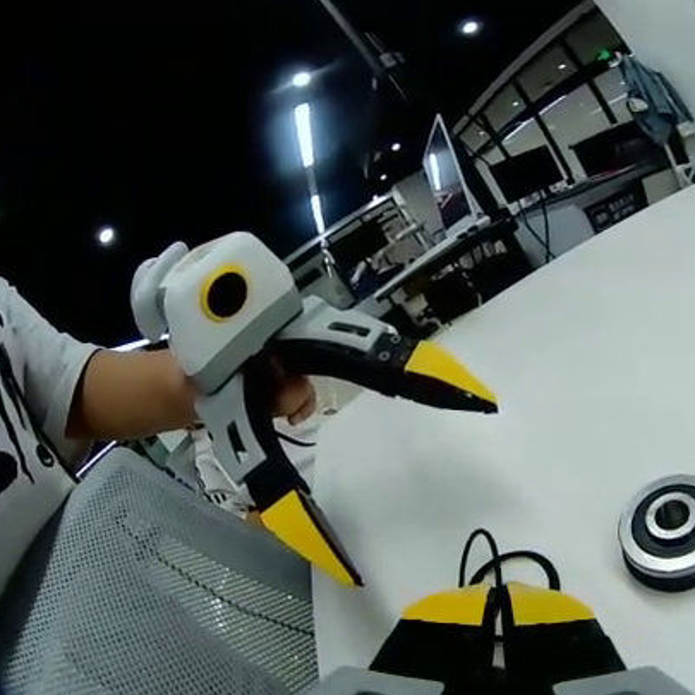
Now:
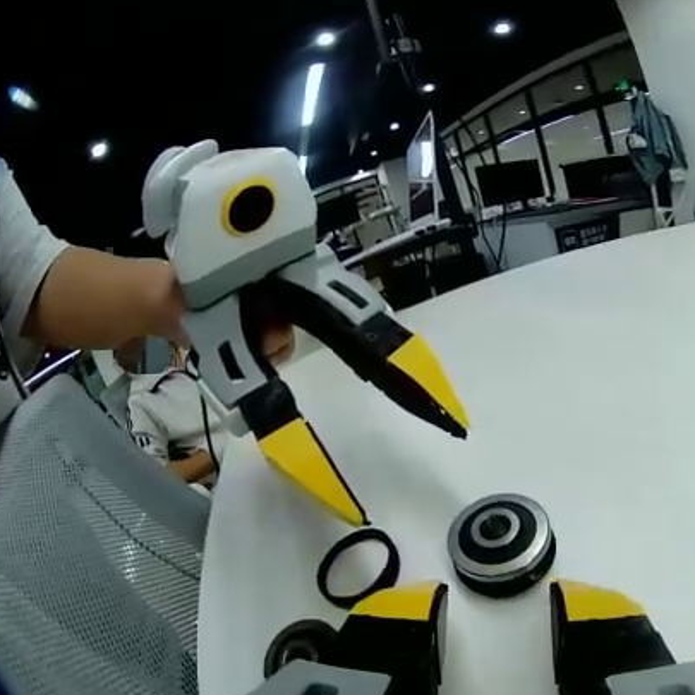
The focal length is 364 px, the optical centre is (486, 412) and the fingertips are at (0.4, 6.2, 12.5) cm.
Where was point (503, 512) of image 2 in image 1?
[679, 497]
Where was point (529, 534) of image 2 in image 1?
out of view
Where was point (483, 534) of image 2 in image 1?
[659, 524]
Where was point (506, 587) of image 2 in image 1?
[684, 581]
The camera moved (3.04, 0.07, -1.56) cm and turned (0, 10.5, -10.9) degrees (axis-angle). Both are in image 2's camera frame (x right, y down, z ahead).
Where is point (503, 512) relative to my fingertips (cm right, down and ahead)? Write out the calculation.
Same point in image 1: (679, 497)
Lens distortion: too large to triangulate
Depth by eye ≈ 14.2 cm
Right of the camera = (x - centre x) × depth / focal length = (503 - 486) × 14.2 / 364 = 0.7 cm
Down from the camera = (y - centre y) × depth / focal length = (512 - 412) × 14.2 / 364 = 3.9 cm
From the fingertips = (right, down, depth) - fingertips = (0.7, 3.9, 14.2) - (0.4, 6.2, 12.5) = (0.3, -2.3, 1.7) cm
If I closed now, would that point be between the fingertips? no
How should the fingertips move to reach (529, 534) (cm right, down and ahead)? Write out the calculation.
Same point in image 1: out of view, so can't triangulate
Depth by eye ≈ 13.2 cm
Right of the camera ≈ 1.6 cm
Down from the camera ≈ 4.6 cm
From the fingertips = (right, down, depth) - fingertips = (1.6, 4.6, 13.2) - (0.4, 6.2, 12.5) = (1.2, -1.6, 0.7) cm
If I closed now, would that point be between the fingertips? maybe
